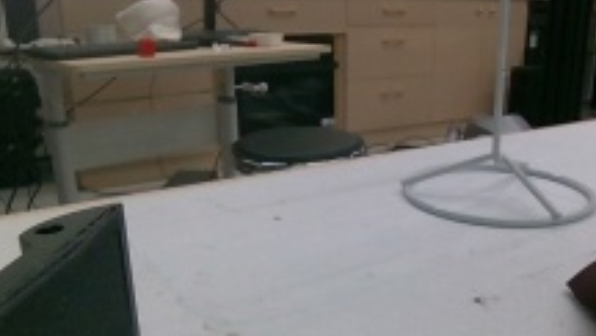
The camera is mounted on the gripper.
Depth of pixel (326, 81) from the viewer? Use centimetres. 318.4
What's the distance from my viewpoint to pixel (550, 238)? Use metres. 0.346
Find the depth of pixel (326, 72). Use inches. 124.9
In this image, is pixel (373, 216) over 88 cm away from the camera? No.
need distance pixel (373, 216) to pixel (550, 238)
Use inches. 4.4
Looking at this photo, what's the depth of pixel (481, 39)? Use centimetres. 351.5
